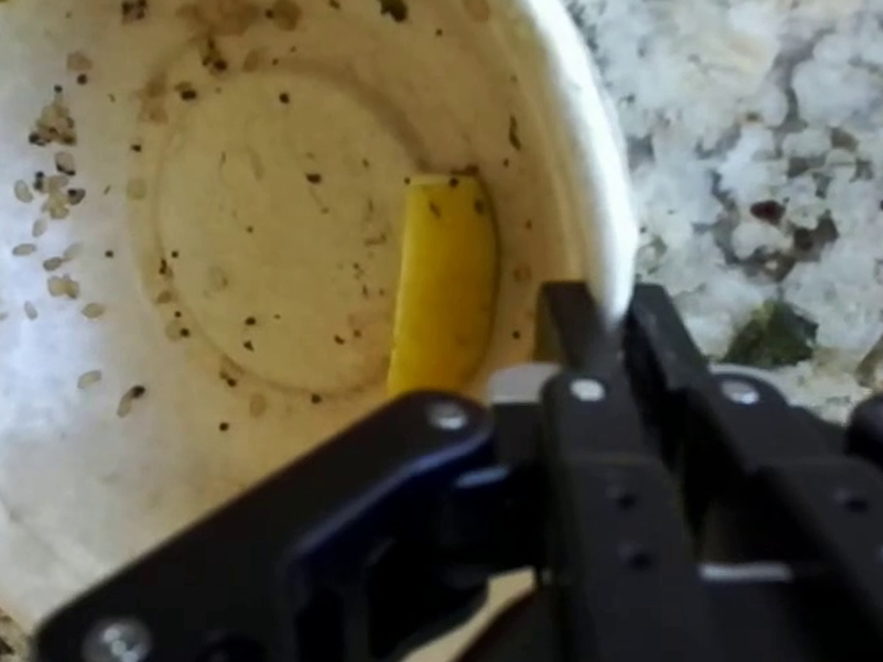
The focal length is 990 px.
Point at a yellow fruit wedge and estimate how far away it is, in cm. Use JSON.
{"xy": [445, 286], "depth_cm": 20.5}
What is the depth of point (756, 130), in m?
0.211
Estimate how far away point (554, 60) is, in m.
0.155
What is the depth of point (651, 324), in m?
0.159
